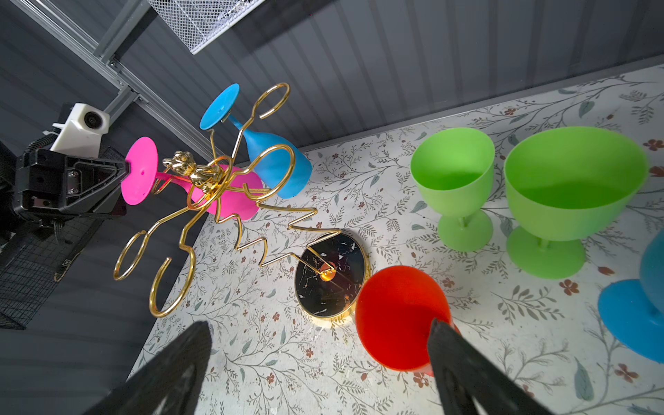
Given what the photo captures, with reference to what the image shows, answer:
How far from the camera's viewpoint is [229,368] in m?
0.47

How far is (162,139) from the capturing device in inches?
31.20

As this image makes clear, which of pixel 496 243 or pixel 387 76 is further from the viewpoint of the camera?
pixel 387 76

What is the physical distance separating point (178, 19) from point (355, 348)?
22.81 inches

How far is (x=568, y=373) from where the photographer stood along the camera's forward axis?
0.25 m

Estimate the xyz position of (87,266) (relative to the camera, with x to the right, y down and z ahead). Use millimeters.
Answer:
(-626, 157, 620)

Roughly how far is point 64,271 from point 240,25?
60.6 centimetres

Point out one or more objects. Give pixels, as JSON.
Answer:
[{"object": "upright red glass", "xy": [398, 315]}]

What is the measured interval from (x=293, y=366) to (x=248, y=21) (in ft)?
2.08

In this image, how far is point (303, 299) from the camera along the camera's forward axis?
441mm

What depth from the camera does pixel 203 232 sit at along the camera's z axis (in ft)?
2.65

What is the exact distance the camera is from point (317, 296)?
1.408 feet

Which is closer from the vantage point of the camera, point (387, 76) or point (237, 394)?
point (237, 394)

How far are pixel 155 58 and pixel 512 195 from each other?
0.83m

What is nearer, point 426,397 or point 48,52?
point 426,397

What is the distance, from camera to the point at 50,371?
1.831ft

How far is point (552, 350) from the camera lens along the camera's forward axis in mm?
260

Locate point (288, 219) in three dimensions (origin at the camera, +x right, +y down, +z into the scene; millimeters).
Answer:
(-85, 37, 604)
